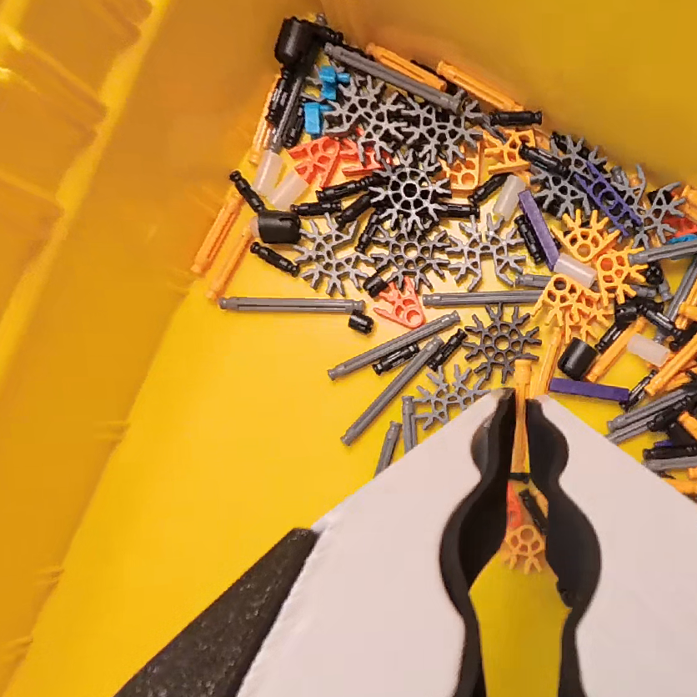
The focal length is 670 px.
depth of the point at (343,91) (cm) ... 21
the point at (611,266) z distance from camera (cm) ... 19
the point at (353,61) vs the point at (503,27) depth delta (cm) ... 3
